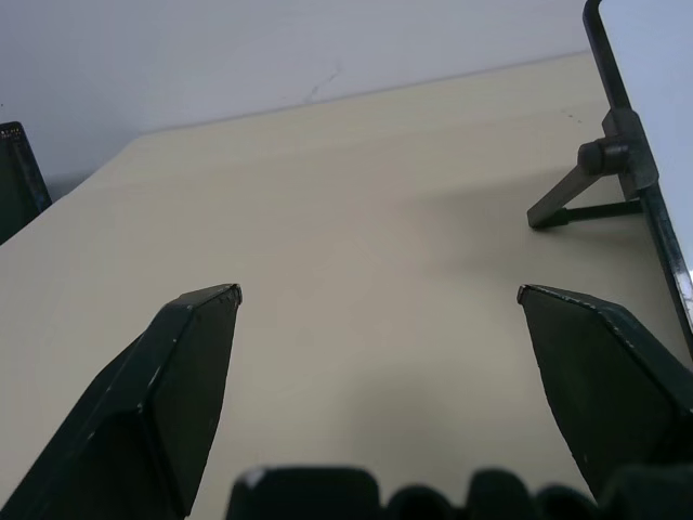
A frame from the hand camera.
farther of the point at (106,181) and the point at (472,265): The point at (106,181).
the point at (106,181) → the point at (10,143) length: 22.5 centimetres.
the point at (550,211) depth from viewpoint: 20.5 centimetres.
